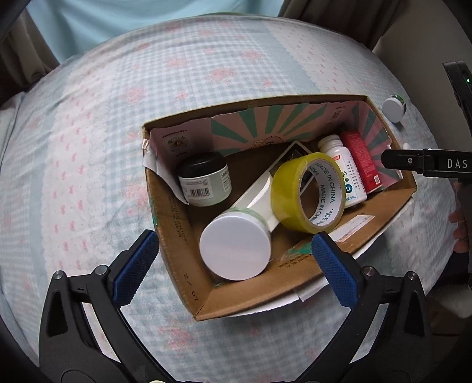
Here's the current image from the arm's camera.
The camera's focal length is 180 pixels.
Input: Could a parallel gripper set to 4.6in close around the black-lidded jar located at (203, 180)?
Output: yes
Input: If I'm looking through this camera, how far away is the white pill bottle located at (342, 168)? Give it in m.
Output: 0.223m or so.
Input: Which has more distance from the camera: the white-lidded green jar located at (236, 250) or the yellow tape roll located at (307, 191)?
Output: The yellow tape roll, I'd say.
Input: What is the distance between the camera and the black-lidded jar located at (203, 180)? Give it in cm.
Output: I'd estimate 18.4cm.
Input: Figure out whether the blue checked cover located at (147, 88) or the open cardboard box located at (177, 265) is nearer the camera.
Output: The open cardboard box is closest.
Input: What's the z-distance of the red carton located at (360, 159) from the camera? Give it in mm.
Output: 225mm or so.
